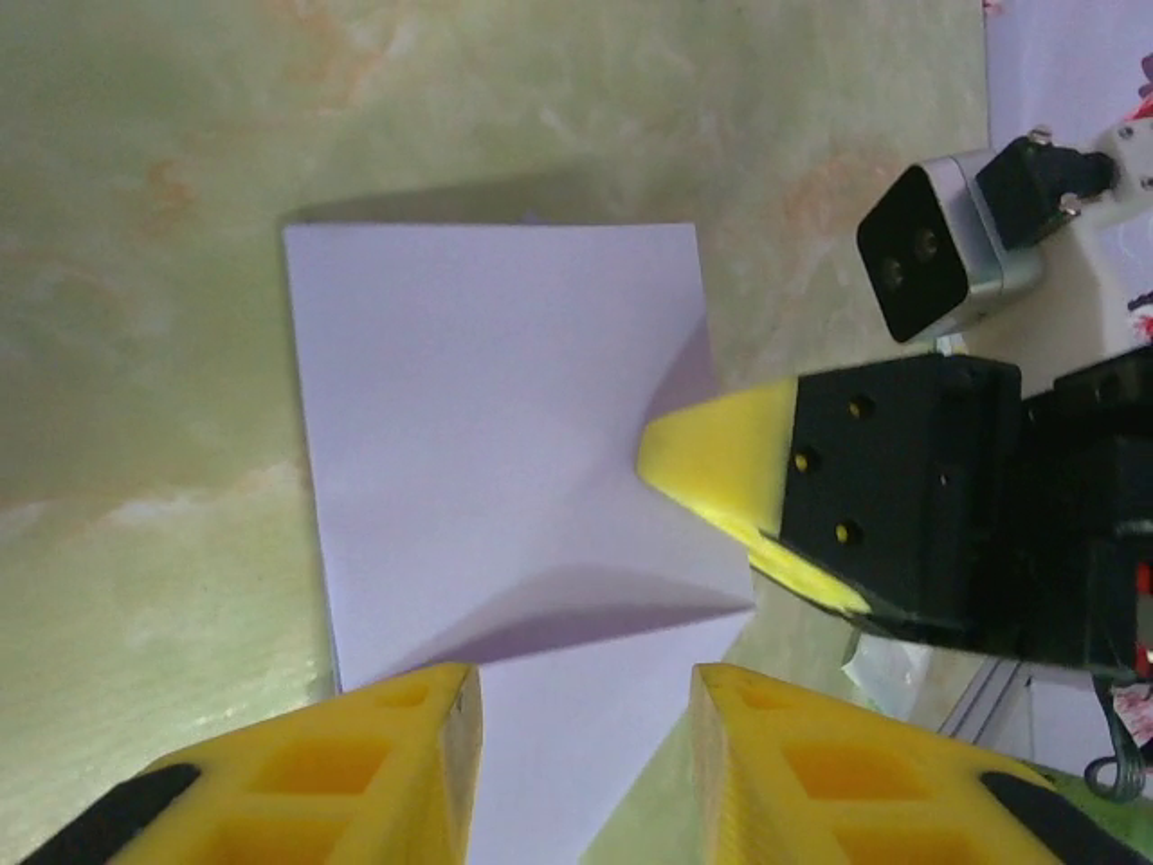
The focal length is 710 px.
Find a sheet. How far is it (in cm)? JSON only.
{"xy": [489, 399], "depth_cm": 16.4}
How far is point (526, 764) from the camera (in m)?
0.160
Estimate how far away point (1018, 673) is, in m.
0.595
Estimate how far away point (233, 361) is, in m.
0.140
